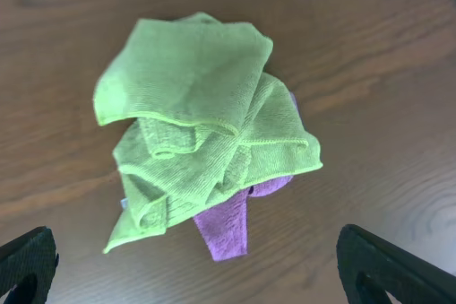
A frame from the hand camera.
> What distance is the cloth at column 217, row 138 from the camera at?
270 mm
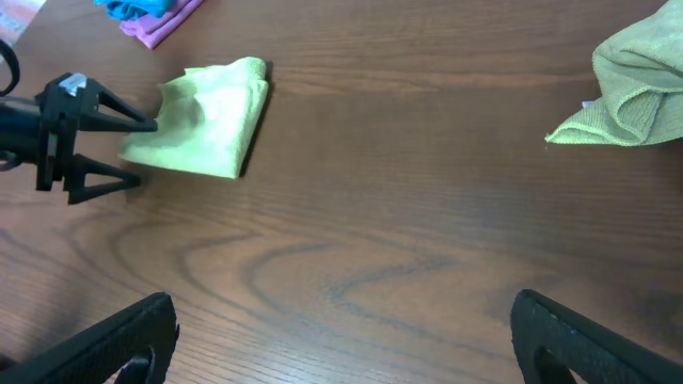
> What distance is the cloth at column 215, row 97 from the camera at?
437 mm
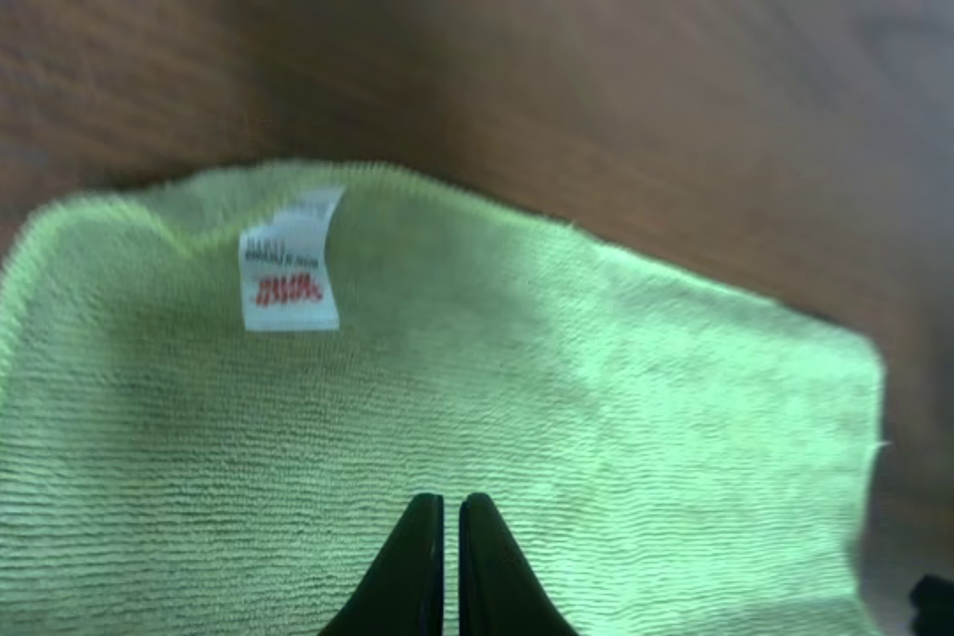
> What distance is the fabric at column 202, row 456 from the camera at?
122 mm
